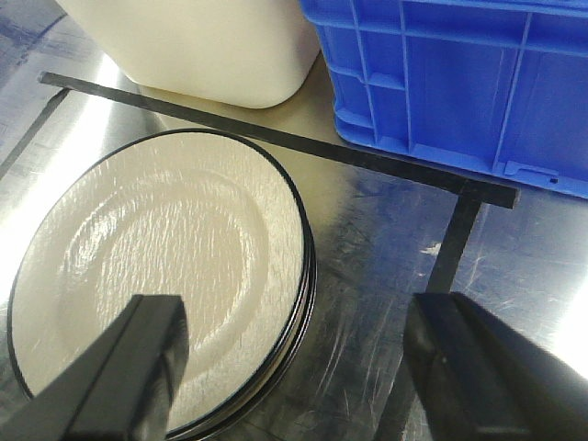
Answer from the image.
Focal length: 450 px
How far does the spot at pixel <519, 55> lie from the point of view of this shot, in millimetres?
258
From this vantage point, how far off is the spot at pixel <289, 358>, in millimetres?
315
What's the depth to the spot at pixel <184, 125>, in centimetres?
48.4
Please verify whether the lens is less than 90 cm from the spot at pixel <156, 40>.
Yep
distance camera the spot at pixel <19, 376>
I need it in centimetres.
30.7
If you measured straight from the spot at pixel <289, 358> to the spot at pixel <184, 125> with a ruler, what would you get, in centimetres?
28.0
